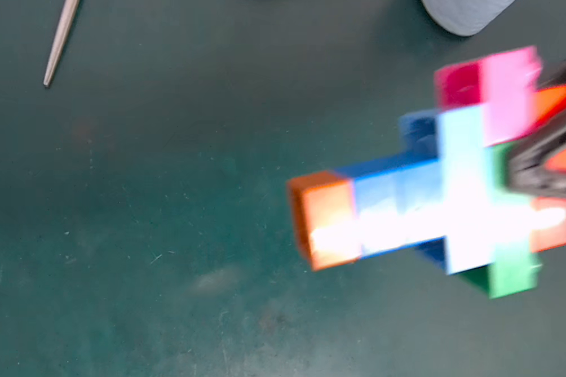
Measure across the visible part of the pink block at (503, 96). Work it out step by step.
Actual size ≈ 2.0 cm
Edge pixels: (481, 98), (534, 94)
Apparent size = √((534 − 481)² + (98 − 94)²) = 53 px
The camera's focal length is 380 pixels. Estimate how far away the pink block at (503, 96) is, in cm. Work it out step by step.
Distance from the camera = focal length × actual size ÷ apparent size = 380 × 2.0 ÷ 53 = 14.3 cm
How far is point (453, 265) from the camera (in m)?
0.147
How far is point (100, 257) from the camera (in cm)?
25.5
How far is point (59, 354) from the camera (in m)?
0.237
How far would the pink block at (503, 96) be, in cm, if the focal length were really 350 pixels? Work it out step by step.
Distance from the camera = focal length × actual size ÷ apparent size = 350 × 2.0 ÷ 53 = 13.2 cm
